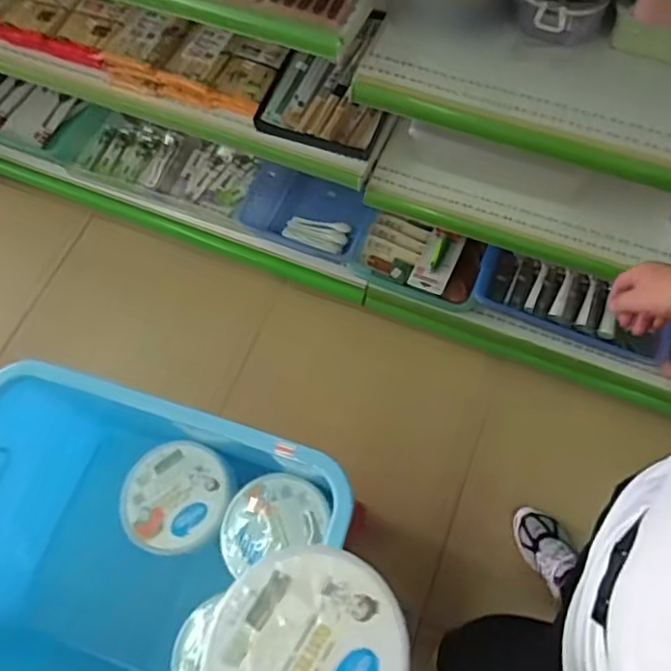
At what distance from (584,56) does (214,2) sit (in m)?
0.52

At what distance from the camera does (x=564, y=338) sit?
50.26 inches

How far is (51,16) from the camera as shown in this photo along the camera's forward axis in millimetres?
1160

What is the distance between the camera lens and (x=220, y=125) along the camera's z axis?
1.11 metres

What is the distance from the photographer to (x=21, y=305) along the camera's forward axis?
170.2cm

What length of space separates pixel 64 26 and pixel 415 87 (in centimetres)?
77.3

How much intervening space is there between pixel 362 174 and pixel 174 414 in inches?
21.55

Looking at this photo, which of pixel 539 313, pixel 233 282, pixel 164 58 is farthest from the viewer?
pixel 233 282

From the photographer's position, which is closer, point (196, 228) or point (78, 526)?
point (78, 526)

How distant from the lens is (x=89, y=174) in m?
1.53

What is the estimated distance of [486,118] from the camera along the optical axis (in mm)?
787

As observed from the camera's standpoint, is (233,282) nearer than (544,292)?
No

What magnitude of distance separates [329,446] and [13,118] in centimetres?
118.6

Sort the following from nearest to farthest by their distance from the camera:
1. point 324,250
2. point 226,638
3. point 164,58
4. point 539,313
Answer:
point 226,638 → point 164,58 → point 539,313 → point 324,250

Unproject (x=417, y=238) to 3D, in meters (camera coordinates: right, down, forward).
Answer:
(0.192, -0.226, 1.344)

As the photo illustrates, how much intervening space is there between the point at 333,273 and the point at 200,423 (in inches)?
29.31

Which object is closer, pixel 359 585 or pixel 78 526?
pixel 359 585

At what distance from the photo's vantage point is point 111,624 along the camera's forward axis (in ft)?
3.22

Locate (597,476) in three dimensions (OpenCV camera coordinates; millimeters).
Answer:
(581, 301, 1330)

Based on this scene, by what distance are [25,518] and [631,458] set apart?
1140 mm

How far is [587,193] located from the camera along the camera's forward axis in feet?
3.27

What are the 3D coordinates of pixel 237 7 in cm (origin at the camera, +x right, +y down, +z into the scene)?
(-12.8, -44.3, 78.4)

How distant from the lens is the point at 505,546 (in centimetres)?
132.3
